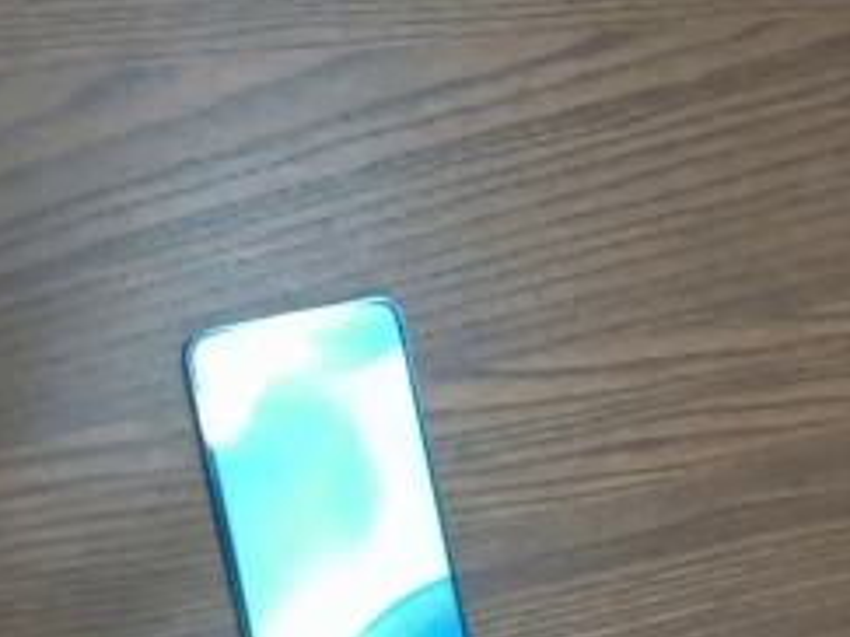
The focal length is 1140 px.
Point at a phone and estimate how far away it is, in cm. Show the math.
Location: (302, 376)
Edges: (228, 564), (440, 517)
Size in the image = √((440 - 228)² + (564 - 517)²) = 217 px
Real size ≈ 7.4 cm
Distance from the camera = focal length · real size / size in the image = 1140 · 7.4 / 217 = 38.9 cm
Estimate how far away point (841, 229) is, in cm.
47.5
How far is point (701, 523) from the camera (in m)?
0.45
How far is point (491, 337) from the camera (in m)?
0.42
